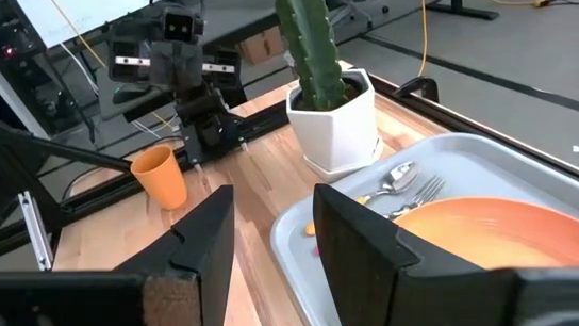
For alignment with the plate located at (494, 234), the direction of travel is right.
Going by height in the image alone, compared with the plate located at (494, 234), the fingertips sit higher.
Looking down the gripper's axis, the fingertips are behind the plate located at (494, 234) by 9.3 inches.
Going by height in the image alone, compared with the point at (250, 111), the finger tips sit lower.
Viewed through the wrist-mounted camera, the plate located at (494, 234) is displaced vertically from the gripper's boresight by 7.3 inches down.
